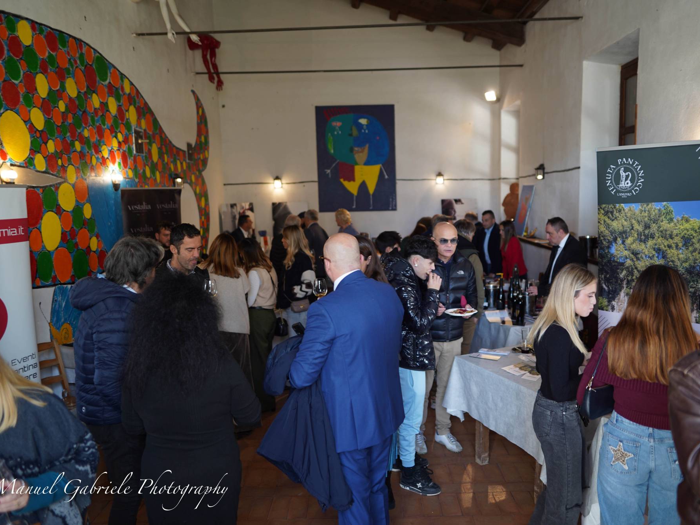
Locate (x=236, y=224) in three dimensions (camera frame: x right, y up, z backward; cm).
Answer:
(-229, 78, -1058)

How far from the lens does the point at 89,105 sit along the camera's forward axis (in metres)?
5.28

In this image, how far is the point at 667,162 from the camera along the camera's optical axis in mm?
3454

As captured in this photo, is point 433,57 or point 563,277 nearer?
point 563,277

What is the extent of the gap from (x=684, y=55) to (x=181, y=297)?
14.8 ft

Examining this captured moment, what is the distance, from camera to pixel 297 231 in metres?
4.87

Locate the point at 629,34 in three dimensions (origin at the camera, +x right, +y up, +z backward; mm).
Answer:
(2859, 2330, -5174)

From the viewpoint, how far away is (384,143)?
11.2m

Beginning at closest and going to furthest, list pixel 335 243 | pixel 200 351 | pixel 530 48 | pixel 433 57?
pixel 200 351, pixel 335 243, pixel 530 48, pixel 433 57

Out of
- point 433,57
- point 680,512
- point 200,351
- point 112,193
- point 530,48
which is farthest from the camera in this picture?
point 433,57

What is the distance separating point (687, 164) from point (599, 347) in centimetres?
193

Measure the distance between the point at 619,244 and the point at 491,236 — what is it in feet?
14.7

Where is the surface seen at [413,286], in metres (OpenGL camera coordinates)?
(0.39, -0.15, -3.12)

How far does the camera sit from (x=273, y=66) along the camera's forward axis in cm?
1091

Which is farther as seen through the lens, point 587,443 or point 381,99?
point 381,99

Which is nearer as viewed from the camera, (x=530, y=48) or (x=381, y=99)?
(x=530, y=48)

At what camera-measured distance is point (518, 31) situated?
30.3ft

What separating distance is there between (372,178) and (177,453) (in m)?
9.71

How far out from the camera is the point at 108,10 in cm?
594

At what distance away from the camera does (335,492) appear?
7.69 feet

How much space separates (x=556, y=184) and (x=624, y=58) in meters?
2.00

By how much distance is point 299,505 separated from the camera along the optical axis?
3259 mm

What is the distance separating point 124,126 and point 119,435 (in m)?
4.59
